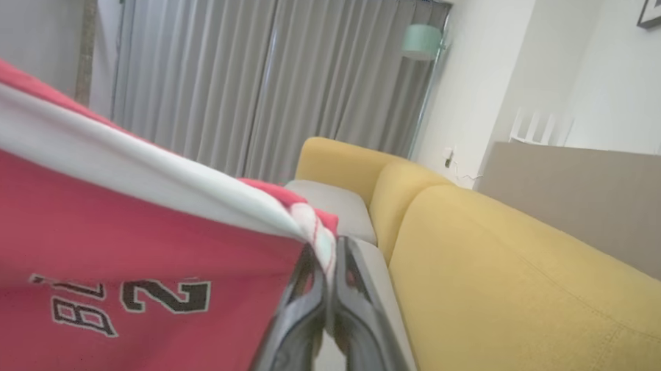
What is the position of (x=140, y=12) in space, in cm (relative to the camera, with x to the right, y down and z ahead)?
(-179.1, -162.8, 351.4)

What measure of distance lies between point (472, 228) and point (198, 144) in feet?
10.919

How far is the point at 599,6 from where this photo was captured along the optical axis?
155.3cm

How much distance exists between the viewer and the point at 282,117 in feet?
11.904

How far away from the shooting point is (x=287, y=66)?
140.37 inches

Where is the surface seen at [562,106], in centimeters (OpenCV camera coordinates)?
(100.3, -34.0, 160.1)

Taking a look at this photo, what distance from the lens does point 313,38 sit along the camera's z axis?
3522 mm

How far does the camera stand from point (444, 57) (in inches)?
123.25

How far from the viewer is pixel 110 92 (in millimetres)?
3542

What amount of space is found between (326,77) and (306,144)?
3.391ft

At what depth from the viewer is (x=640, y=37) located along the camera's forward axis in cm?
128.4

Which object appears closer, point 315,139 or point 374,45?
point 315,139

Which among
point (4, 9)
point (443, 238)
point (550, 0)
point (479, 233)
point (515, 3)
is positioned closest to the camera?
point (479, 233)

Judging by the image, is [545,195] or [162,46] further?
[162,46]

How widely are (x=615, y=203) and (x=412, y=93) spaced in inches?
113.42

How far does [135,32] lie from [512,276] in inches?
157.49

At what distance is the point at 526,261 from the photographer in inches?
23.39

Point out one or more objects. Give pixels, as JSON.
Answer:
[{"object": "red garment", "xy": [3, 220]}]
